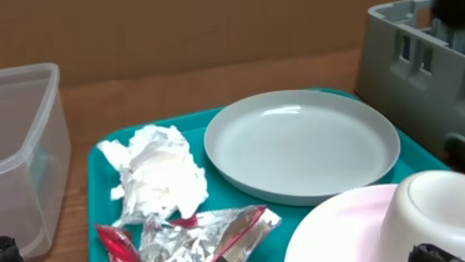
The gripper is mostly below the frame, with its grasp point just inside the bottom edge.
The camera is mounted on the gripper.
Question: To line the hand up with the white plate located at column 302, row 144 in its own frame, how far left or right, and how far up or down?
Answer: 8.8 cm to the right; 13.8 cm down.

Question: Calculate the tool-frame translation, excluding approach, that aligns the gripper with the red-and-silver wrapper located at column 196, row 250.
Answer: 1.3 cm to the left; 13.0 cm down.

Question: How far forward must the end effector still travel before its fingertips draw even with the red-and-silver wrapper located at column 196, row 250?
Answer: 13.6 cm.

